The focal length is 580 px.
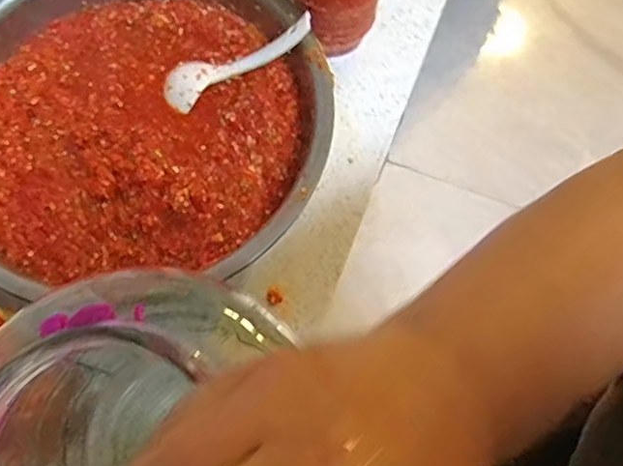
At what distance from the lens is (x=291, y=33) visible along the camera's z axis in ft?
1.75

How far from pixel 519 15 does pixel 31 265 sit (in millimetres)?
1593

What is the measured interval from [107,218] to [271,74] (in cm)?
21.7

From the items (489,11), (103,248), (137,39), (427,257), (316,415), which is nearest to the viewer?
(316,415)

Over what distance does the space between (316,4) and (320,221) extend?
0.730 feet

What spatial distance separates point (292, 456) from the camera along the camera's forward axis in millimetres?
169

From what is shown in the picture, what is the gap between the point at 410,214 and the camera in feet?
4.78

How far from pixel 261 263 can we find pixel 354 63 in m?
0.26

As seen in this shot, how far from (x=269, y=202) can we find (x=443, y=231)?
3.206 feet

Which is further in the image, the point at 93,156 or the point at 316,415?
the point at 93,156

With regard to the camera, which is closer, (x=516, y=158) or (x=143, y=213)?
(x=143, y=213)

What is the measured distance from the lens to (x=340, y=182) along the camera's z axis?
0.63 metres

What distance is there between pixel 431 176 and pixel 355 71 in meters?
0.85

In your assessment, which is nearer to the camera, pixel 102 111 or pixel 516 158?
pixel 102 111

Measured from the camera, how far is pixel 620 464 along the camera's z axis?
0.841 ft

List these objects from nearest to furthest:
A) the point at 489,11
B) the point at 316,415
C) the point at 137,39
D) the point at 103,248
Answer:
the point at 316,415, the point at 103,248, the point at 137,39, the point at 489,11

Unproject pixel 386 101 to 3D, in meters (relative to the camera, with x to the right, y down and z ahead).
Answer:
(0.084, -0.148, 0.658)

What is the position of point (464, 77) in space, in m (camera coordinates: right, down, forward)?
(0.404, -0.411, 1.548)

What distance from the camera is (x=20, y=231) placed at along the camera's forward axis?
1.696ft

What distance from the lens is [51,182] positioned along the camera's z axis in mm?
535

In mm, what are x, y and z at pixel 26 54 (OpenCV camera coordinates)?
(-299, -187, 577)

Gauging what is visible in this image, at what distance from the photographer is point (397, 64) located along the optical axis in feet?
2.21

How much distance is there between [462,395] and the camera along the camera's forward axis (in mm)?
214
